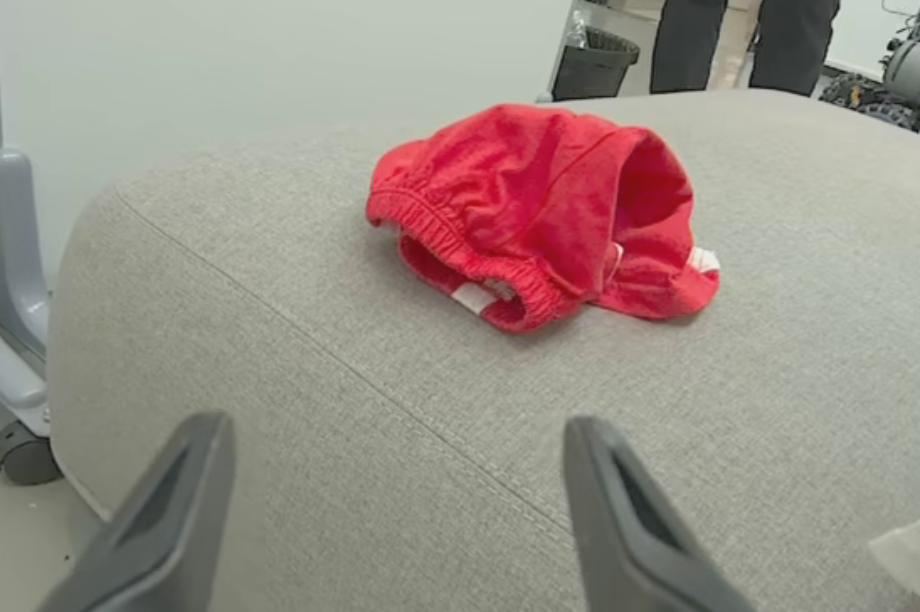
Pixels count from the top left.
How wide is the small red garment seen at x=534, y=199, so I know how far to open the claw?
=> 0.105 m
How far from the camera would you say the small red garment seen at x=534, y=199 is?
=> 0.398 m
